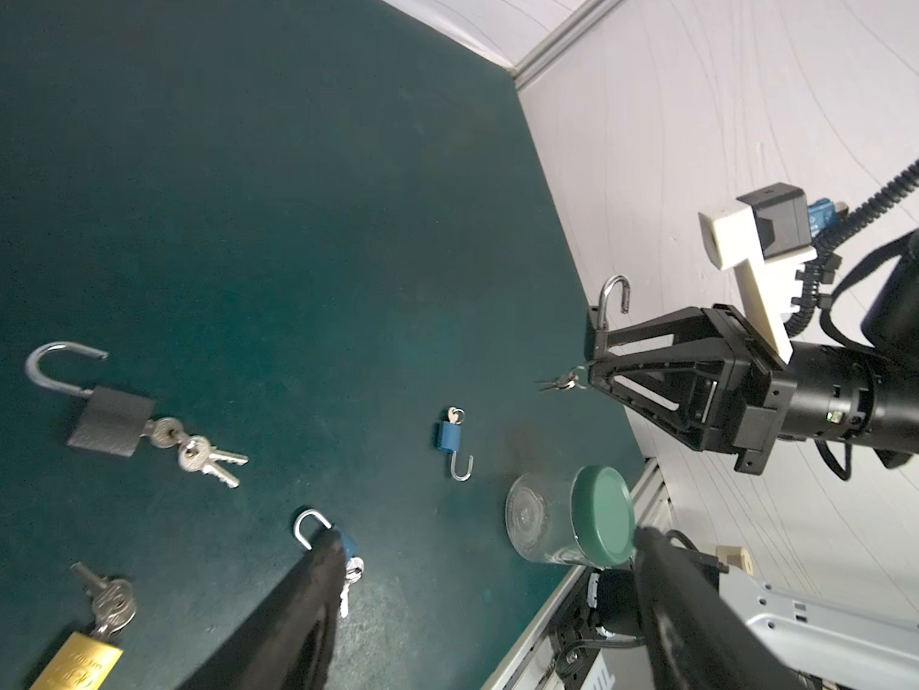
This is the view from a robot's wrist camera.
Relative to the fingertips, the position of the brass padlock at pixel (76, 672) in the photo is lower.
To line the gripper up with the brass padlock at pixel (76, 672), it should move 19.4 centimeters to the left and 13.9 centimeters down.
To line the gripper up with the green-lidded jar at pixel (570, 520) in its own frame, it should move 7.9 centimeters to the right and 23.5 centimeters down.
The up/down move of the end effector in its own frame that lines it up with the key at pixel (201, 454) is 9.8 centimeters down.
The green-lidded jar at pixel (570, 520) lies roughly 31.8 centimeters from the fingertips.
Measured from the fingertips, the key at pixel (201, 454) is 24.4 centimeters away.
